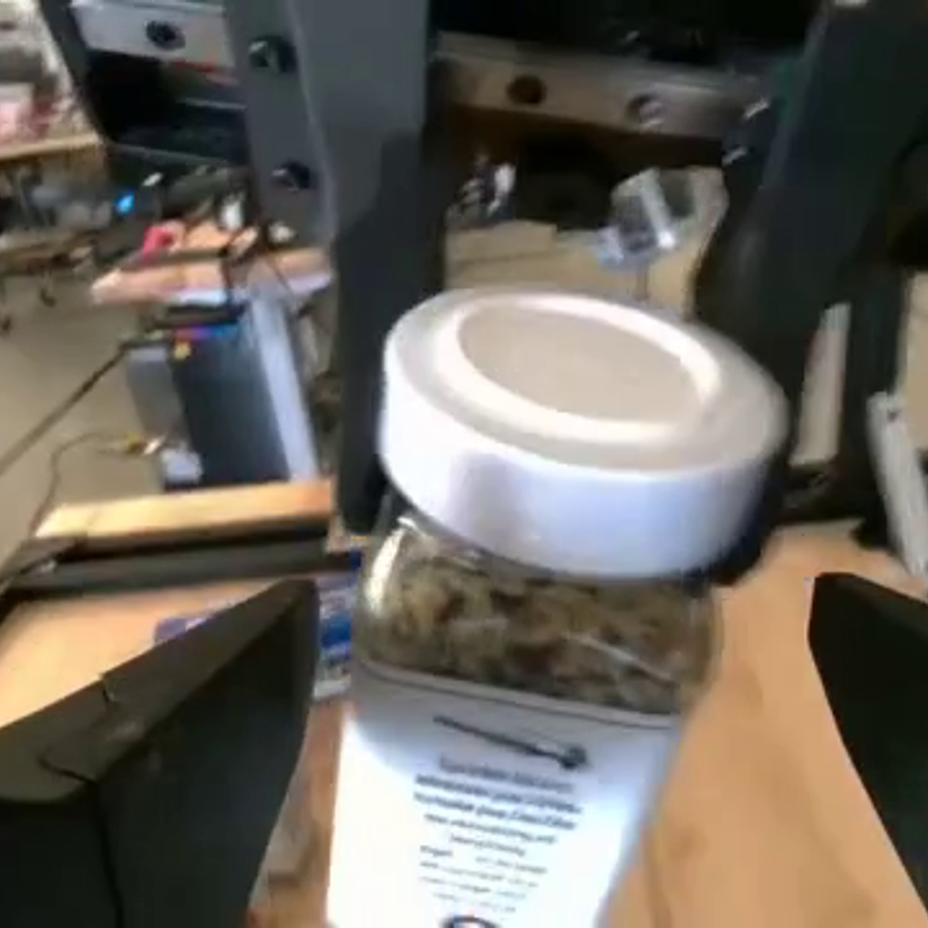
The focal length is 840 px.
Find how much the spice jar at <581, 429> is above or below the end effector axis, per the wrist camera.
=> up: 1.3 inches
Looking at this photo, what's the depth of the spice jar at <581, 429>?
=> about 3.1 inches
